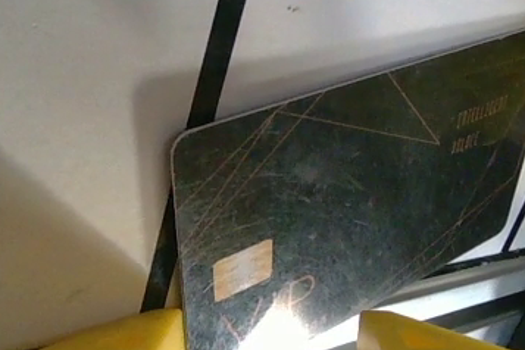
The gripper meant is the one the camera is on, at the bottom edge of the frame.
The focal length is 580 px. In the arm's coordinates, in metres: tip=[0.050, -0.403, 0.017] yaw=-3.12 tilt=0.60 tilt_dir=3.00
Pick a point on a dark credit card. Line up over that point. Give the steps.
Dark credit card: at (361, 197)
Where the gripper would land: (245, 308)
Offset right in the picture ≈ 0.024 m
Offset up in the picture ≈ 0.013 m
Picture right, in the arm's axes = (cos(yaw), sin(yaw)) = (cos(-3.12), sin(-3.12)) = (-1.000, -0.022)
Picture up, in the arm's axes = (-sin(yaw), cos(yaw)) = (0.022, -1.000)
Move = offset right × picture right + offset up × picture up = 0.024 × (-1.000, -0.022) + 0.013 × (0.022, -1.000) = (-0.024, -0.014) m
Goal = tip + move = (0.050, -0.403) + (-0.024, -0.014) = (0.026, -0.417) m
Length of the move = √((-0.024)² + (-0.014)²) = 0.028 m
Lined up before moving (within 0.02 m)? 0.028 ≥ 0.02, so no
